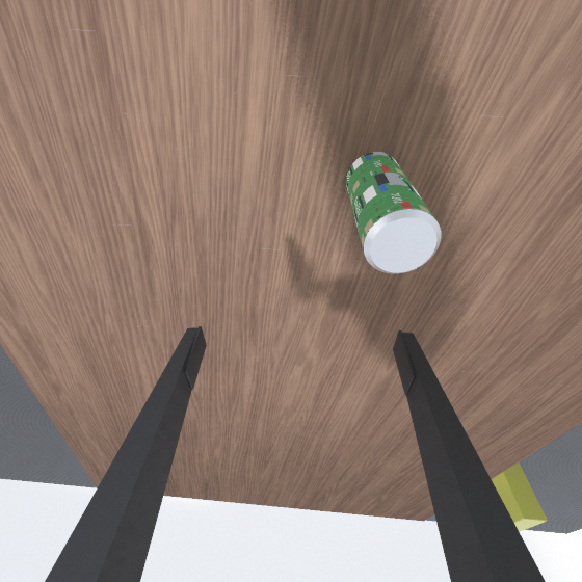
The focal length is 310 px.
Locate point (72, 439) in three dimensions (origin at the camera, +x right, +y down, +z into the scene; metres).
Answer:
(-0.529, 0.358, 0.749)

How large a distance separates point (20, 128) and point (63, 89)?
67mm

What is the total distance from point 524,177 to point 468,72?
123mm

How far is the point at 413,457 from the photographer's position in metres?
0.745

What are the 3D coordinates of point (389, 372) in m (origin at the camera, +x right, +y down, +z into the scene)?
(0.168, 0.140, 0.531)

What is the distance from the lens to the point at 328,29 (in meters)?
0.246

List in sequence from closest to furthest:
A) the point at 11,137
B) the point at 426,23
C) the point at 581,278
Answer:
the point at 426,23
the point at 11,137
the point at 581,278

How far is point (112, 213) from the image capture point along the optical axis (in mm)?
357

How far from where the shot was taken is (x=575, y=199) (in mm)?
326

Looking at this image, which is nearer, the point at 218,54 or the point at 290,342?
the point at 218,54

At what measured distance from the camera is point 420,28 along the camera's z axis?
0.798 ft

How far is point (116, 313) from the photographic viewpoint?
462 mm

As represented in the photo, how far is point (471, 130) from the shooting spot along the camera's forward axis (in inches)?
11.33

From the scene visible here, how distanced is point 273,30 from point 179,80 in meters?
0.091

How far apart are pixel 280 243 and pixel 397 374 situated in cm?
32.4

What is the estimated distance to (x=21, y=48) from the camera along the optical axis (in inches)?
10.26

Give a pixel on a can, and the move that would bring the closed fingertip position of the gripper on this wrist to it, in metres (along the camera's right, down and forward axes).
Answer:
(390, 215), offset (0.062, -0.073, 0.050)

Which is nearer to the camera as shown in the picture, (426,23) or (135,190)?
(426,23)
